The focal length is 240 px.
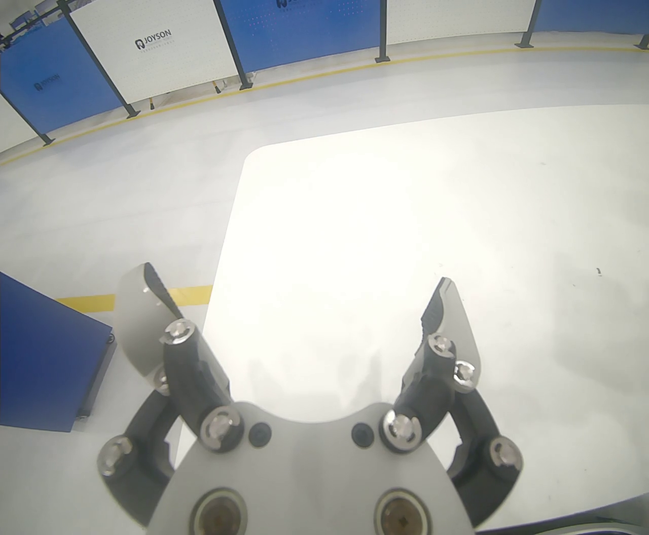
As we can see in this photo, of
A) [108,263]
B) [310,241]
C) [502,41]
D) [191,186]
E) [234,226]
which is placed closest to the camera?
[310,241]

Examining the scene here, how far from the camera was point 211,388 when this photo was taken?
0.244 feet

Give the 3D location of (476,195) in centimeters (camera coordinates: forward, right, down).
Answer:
(35.7, 24.3, -10.8)

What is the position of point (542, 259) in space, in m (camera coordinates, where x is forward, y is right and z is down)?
(0.282, 0.278, -0.009)

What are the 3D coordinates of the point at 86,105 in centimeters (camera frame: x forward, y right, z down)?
(279.5, -288.7, -203.9)

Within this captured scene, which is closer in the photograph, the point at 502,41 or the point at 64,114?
the point at 502,41

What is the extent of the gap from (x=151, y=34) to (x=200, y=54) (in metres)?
0.484

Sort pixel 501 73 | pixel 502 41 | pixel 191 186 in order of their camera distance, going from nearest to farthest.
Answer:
pixel 191 186, pixel 501 73, pixel 502 41

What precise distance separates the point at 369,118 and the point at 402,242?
6.147ft

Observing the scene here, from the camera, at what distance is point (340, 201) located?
397 mm

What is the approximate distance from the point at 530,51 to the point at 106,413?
420.9 cm

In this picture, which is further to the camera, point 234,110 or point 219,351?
point 234,110

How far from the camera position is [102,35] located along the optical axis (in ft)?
7.044

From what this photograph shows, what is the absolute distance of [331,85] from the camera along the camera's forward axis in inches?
89.14

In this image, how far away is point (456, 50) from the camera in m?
2.296

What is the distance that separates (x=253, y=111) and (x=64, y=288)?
2.037 metres

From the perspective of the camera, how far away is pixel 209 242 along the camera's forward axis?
133.6 centimetres

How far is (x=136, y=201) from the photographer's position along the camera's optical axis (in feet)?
5.619

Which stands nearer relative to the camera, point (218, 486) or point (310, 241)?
point (218, 486)

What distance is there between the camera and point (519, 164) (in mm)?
379

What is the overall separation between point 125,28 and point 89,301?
2.769m

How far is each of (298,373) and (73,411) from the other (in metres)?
1.159

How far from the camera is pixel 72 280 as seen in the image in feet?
4.520
